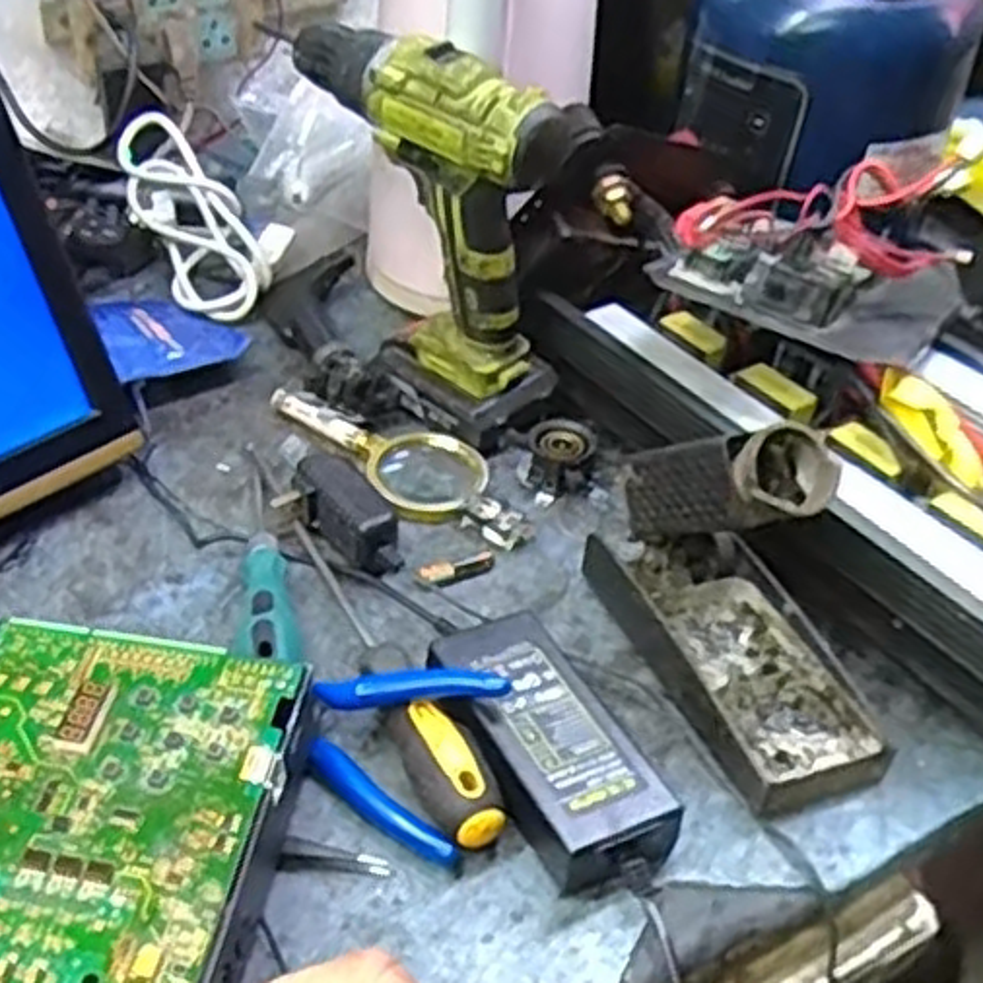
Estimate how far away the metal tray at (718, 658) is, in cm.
55.1
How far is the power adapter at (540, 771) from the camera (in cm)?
50.9
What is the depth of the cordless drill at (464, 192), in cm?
68.4
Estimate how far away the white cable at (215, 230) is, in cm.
85.4
